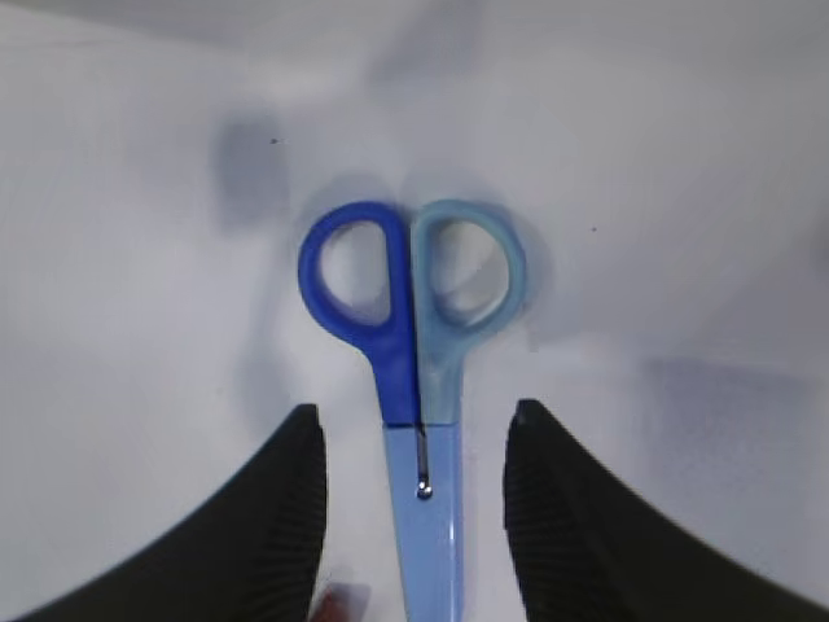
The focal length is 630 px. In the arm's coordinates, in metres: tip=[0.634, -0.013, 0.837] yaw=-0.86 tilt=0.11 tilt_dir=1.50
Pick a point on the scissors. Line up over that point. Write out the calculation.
Scissors: pixel (411, 376)
Spot straight below the gripper: (419, 349)
Offset right in the picture ≈ -0.002 m
Offset up in the picture ≈ -0.007 m
Picture right, in the arm's axes = (cos(yaw), sin(yaw)) = (cos(-0.86), sin(-0.86)) = (0.652, -0.758)
Picture up, in the arm's axes = (-sin(yaw), cos(yaw)) = (0.758, 0.652)
Move = offset right · picture right + offset up · picture up = -0.002 · (0.652, -0.758) + (-0.007) · (0.758, 0.652) = (-0.007, -0.003) m
Target = tip + move = (0.634, -0.013) + (-0.007, -0.003) = (0.627, -0.016) m
Distance to move = √((-0.007)² + (-0.003)²) = 0.008 m
Lined up to begin with (within 0.02 m)? 0.008 < 0.02, so yes
